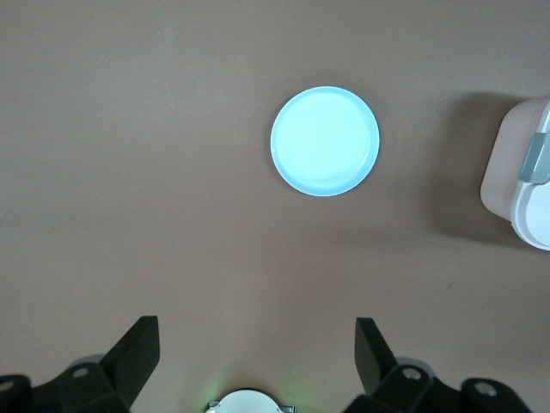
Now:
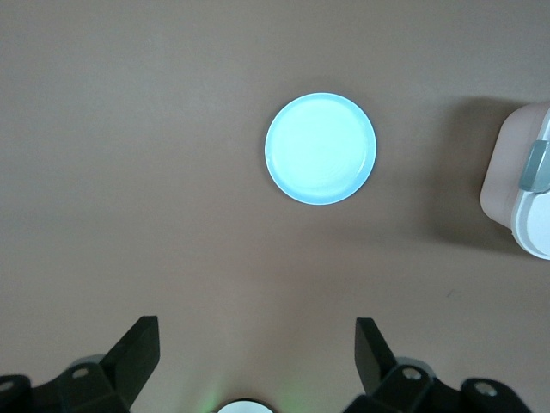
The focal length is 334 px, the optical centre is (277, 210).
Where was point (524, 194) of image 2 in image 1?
[523, 185]
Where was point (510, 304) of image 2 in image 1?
[508, 296]
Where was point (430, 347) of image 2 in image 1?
[431, 338]
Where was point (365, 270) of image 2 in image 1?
[367, 262]
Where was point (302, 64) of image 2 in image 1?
[308, 58]
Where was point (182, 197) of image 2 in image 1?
[188, 188]
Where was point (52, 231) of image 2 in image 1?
[60, 220]
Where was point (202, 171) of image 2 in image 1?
[208, 162]
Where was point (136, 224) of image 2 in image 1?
[142, 214]
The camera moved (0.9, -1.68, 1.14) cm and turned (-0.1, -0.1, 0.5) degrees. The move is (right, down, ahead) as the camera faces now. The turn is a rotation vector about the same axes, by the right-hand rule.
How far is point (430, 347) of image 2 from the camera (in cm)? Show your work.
Same point in image 1: (431, 338)
Lens distortion: small
With the camera's turn undone = (431, 338) rotated by (0.1, 0.1, -0.5) degrees = (433, 336)
Disparity in y = 336 - 347 = -11 px
Pixels from centre = 336 - 210 = 126 px
Depth = (focal length * move down - pixels from centre * move ahead) / disparity = (334 * (-1.68) - 126 * 1.14) / (-11) = (-561.12 - 143.64) / (-11) = -704.76 / (-11) = 64.1 cm
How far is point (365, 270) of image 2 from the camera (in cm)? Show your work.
Same point in image 1: (367, 262)
Lens distortion: small
With the camera's turn undone = (367, 262) rotated by (0.1, 0.1, -0.5) degrees = (368, 261)
Disparity in y = 261 - 270 = -9 px, too small to triangulate
Depth by eye ≈ 61.9 cm
